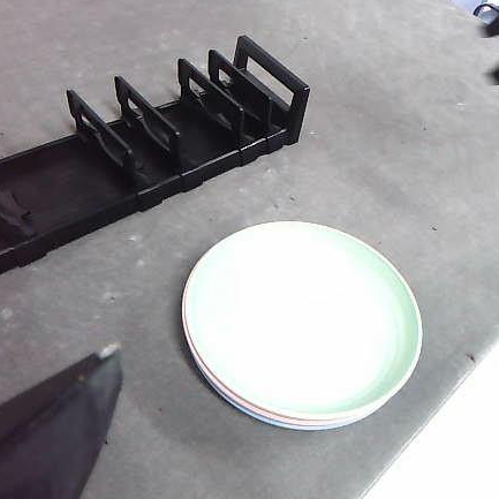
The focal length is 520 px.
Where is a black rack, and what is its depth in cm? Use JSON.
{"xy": [13, 208], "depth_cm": 48.2}
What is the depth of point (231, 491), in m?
0.38
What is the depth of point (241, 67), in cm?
66.8
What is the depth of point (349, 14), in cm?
91.4
